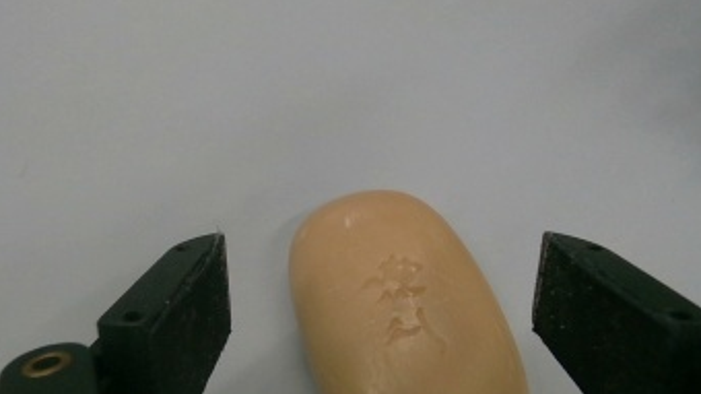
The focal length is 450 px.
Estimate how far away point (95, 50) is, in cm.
21.0
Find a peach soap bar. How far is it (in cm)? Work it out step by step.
Location: (409, 331)
Edges: (316, 378), (500, 307)
Apparent span = sqrt((500 - 316)^2 + (378 - 307)^2) = 197 px
Physical span ≈ 5.7 cm
Depth = focal length * physical span / apparent span = 450 * 5.7 / 197 = 13.0 cm
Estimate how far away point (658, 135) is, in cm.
19.2
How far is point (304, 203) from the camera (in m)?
0.170
